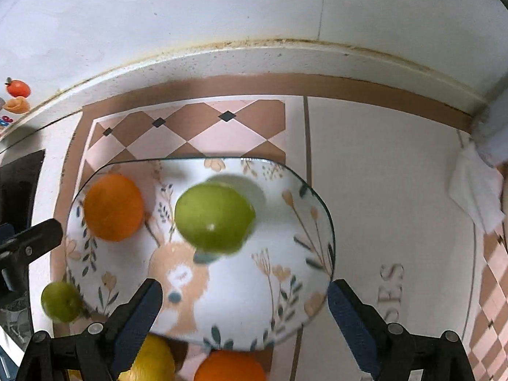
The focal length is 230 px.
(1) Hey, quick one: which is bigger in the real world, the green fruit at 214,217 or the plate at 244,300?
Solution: The plate
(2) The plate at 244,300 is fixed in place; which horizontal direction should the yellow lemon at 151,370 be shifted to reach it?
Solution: Right
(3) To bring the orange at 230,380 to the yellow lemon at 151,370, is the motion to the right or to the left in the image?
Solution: Left
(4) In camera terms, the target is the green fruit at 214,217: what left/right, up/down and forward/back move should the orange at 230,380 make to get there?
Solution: 0.009 meters to the left, 0.124 meters up, 0.007 meters forward
